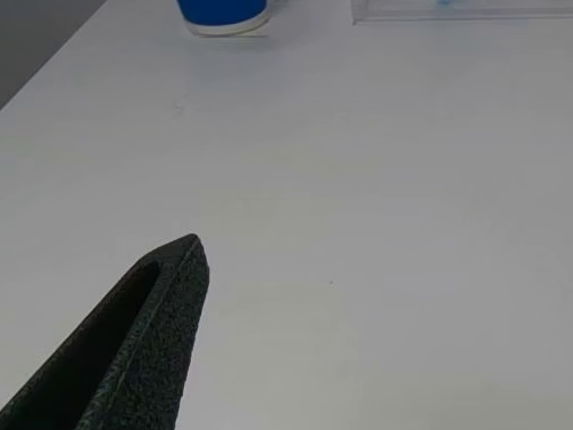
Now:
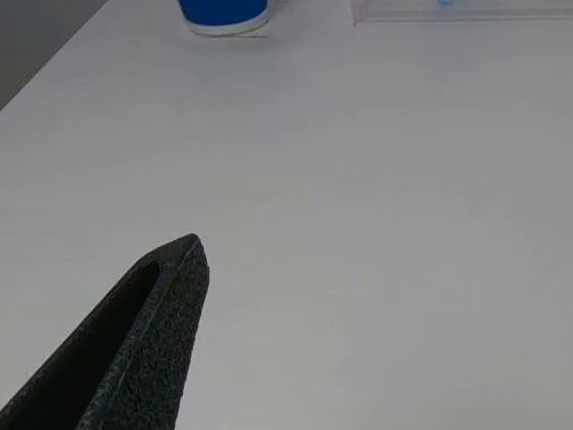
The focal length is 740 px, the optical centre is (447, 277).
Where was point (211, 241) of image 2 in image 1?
[209, 241]
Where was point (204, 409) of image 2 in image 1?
[203, 412]
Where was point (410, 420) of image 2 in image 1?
[409, 423]
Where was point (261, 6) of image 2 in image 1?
[260, 5]
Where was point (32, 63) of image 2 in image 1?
[31, 63]
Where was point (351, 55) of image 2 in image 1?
[351, 55]
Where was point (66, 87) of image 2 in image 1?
[65, 87]
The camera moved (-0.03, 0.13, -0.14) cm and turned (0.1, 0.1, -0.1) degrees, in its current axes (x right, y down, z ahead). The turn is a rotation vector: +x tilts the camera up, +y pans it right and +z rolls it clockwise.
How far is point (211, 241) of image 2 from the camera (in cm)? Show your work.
In image 1: (209, 241)
Lens distortion: small
With the camera's turn undone = (209, 241) rotated by (-0.1, -0.1, 0.1) degrees = (208, 242)
Shift in x = 208 - 211 = -3 px, too small to triangulate
Depth by eye ~ 33.6 cm
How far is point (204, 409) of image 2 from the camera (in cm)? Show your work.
In image 1: (203, 412)
Lens distortion: small
With the camera's turn undone = (203, 412) rotated by (-0.1, -0.1, 0.1) degrees = (201, 413)
Shift in y = 413 - 409 = 4 px, too small to triangulate
Depth by eye ~ 26.4 cm
